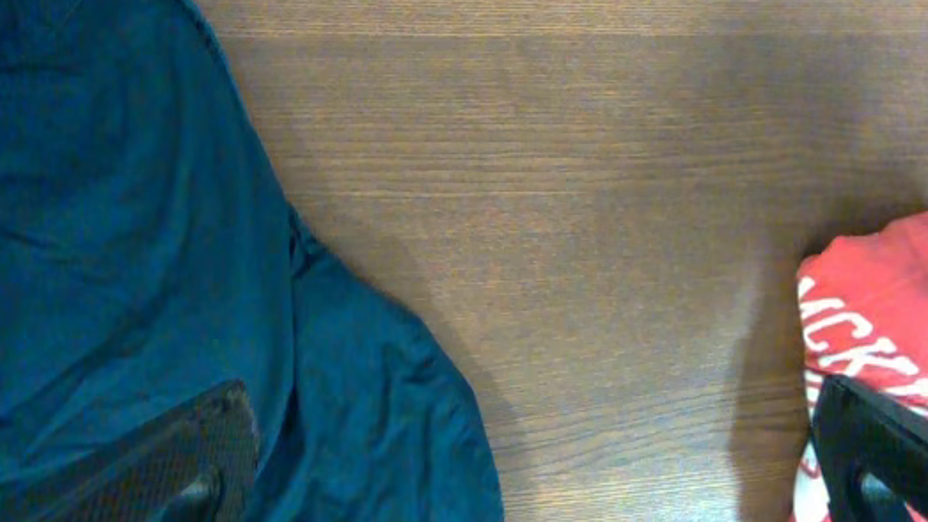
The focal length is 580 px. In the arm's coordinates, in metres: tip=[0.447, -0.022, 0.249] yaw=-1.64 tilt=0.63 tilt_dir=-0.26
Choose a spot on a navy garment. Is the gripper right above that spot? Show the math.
Navy garment: at (160, 286)
Going straight down, the gripper lands at: (477, 328)
Error right in the picture ≈ -0.170 m
Error up in the picture ≈ 0.022 m
Picture right, in the arm's axes = (cos(yaw), sin(yaw)) = (cos(-1.64), sin(-1.64)) = (-0.069, -0.998)
Picture up, in the arm's axes = (-sin(yaw), cos(yaw)) = (0.998, -0.069)
Move = error right × picture right + error up × picture up = -0.170 × (-0.069, -0.998) + 0.022 × (0.998, -0.069) = (0.034, 0.168) m
New position = tip + move = (0.447, -0.022) + (0.034, 0.168) = (0.481, 0.146) m
Distance to move = √(0.034² + 0.168²) = 0.171 m
Lined up (within 0.02 m)? 0.171 ≥ 0.02, so no
